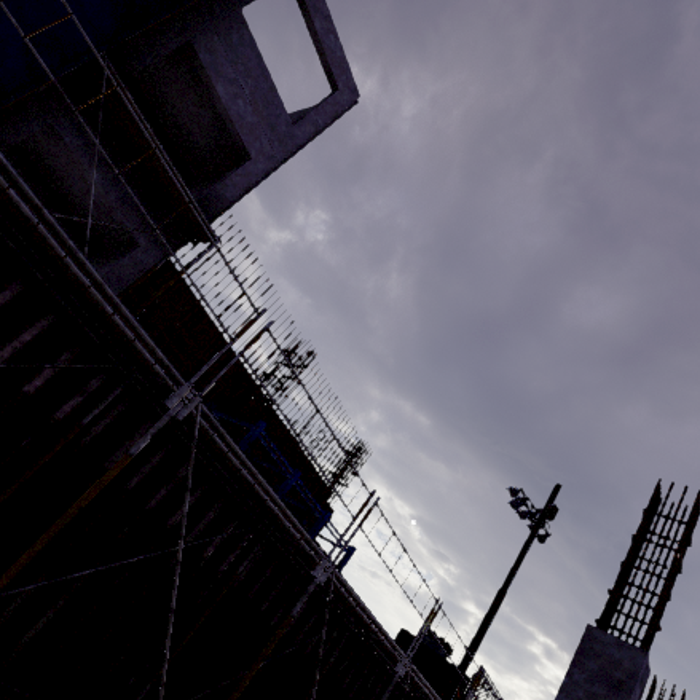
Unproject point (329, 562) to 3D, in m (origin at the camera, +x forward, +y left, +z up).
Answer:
(8.03, 0.38, -3.44)

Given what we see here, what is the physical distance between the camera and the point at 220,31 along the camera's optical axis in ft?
41.7

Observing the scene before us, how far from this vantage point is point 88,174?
10804 millimetres

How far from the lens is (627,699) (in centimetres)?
524

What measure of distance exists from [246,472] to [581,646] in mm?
4409

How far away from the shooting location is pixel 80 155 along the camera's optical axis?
10640mm

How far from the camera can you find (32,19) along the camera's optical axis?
27.4 ft

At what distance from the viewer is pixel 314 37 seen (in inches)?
591

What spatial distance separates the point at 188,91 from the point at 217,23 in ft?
6.95

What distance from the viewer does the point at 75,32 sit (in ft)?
29.0

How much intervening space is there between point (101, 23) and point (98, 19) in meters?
0.06

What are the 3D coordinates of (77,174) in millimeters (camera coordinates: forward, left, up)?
(12298, 6730, 4251)

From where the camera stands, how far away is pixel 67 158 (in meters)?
12.0

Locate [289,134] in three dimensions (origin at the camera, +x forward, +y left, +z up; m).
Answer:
(14.58, 1.79, 5.97)

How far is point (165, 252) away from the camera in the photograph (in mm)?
12263
